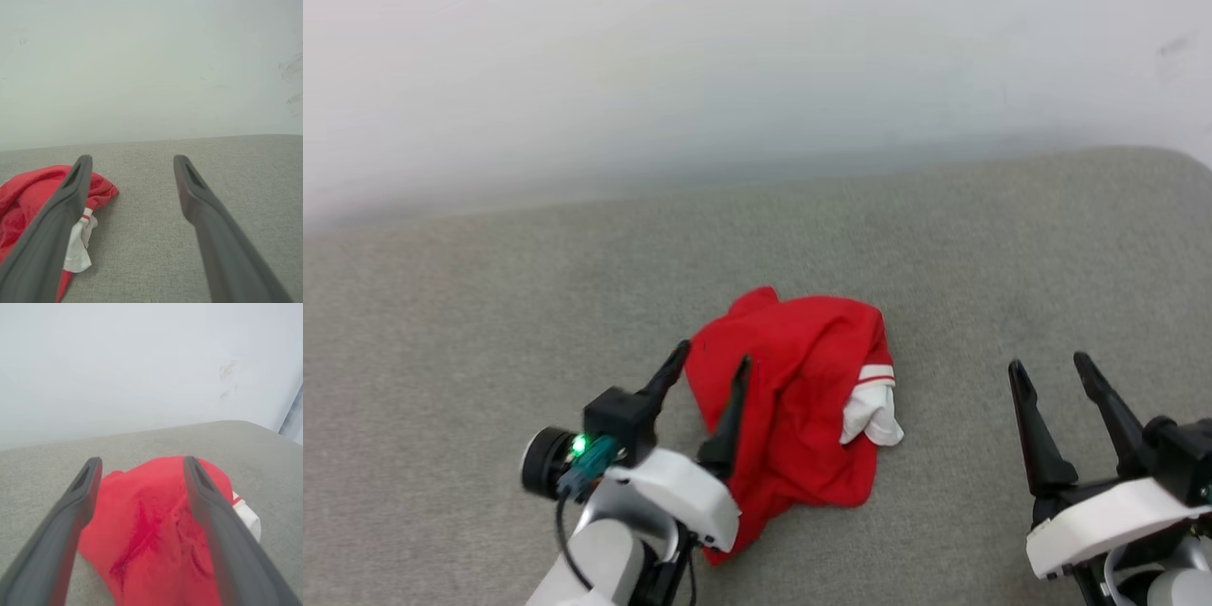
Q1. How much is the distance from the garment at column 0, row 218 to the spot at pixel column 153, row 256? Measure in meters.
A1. 0.174 m

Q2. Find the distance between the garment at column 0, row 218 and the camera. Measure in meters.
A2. 0.206 m

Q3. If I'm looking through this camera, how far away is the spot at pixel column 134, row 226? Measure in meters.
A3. 0.264 m

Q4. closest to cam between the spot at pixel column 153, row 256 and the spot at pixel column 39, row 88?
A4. the spot at pixel column 153, row 256

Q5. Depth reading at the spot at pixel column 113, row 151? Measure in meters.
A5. 0.446 m

